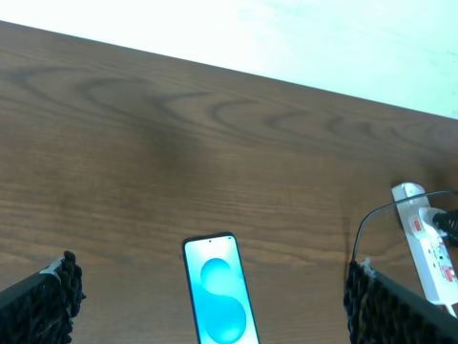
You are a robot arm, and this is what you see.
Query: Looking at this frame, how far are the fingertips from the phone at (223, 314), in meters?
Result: approx. 0.321 meters
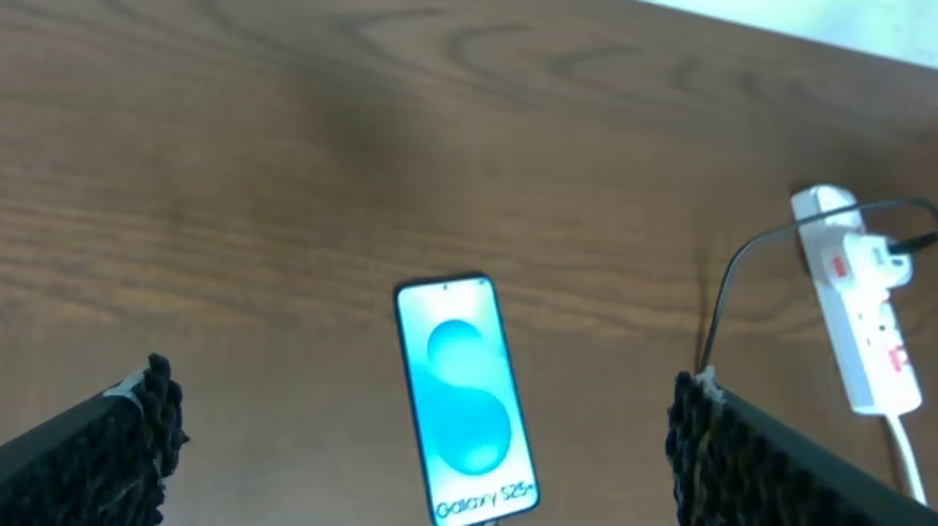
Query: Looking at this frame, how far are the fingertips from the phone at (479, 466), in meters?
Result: approx. 0.313 meters
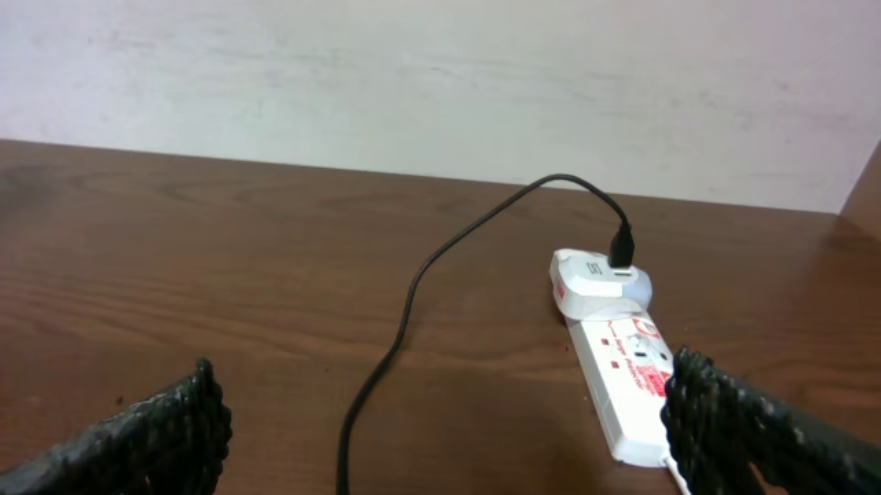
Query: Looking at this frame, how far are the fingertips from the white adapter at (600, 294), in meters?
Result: approx. 0.259 meters
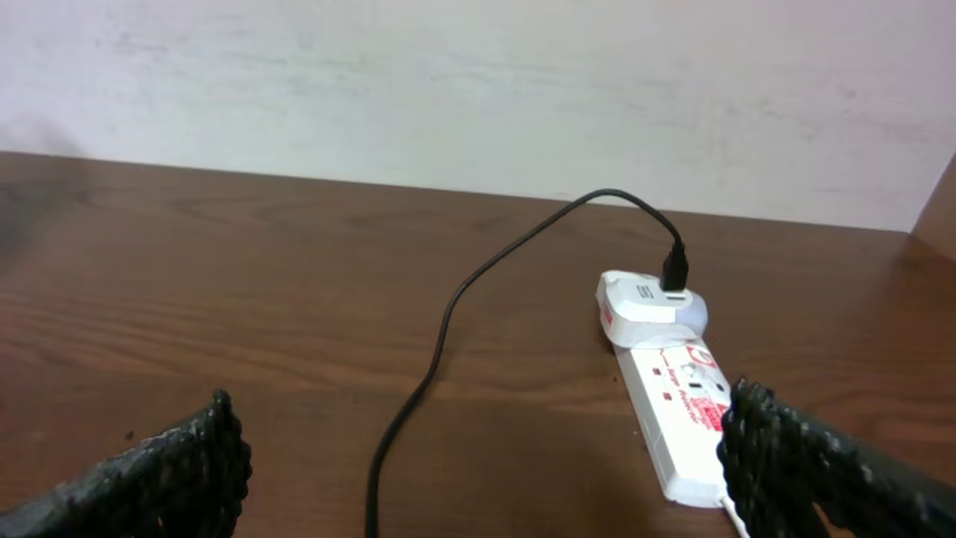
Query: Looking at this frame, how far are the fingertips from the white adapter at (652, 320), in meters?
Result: approx. 0.258 meters
